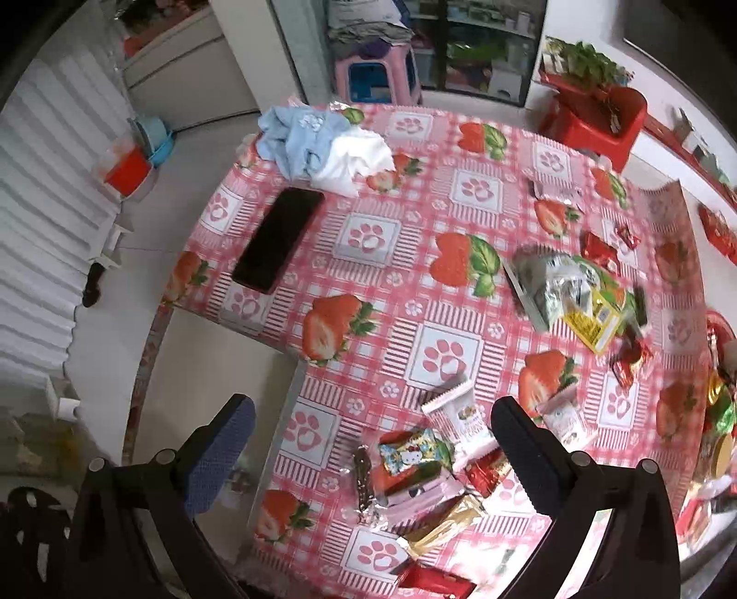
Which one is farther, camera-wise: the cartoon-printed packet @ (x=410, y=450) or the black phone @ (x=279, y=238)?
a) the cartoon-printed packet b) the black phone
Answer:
b
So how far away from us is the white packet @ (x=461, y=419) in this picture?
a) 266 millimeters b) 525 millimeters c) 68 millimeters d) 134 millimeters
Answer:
a
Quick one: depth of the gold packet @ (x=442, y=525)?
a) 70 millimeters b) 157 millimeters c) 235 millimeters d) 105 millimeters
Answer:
c
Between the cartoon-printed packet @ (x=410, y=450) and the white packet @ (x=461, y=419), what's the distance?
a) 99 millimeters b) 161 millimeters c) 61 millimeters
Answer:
c
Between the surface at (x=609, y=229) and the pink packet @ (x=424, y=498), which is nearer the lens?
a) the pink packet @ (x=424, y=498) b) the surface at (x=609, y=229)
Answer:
a
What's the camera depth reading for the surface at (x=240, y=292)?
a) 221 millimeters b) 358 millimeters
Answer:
b
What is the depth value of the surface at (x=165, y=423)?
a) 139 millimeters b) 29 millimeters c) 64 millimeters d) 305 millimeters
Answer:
d
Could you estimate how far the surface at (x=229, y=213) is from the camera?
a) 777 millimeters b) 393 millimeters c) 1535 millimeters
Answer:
b
